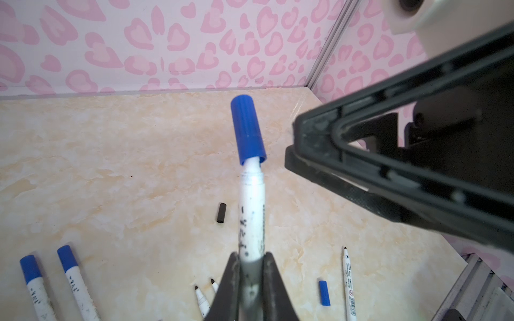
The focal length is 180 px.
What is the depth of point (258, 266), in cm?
8.5
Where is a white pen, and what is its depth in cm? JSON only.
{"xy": [347, 266], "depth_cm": 35.9}
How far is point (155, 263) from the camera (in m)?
0.285
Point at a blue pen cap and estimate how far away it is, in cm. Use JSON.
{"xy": [65, 253], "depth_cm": 25.3}
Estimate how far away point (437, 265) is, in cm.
42.7
